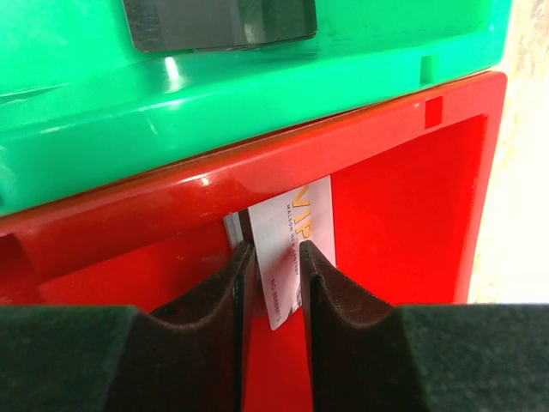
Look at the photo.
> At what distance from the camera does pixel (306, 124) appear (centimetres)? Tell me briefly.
Pixel (306, 124) appears at a camera distance of 6.5 centimetres.
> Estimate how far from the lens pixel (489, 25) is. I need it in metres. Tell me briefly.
From the viewpoint of this photo, pixel (489, 25) is 0.086 metres away.
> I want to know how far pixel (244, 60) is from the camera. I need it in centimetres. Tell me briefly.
The estimated depth of pixel (244, 60) from the camera is 9.1 centimetres.
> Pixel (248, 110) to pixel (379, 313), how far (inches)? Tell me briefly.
The direct distance between pixel (248, 110) and pixel (379, 313) works out to 1.9 inches.
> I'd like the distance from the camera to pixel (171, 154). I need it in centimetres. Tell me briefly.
Along the camera's viewing axis, pixel (171, 154) is 5.1 centimetres out.
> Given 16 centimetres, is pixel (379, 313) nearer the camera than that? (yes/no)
Yes
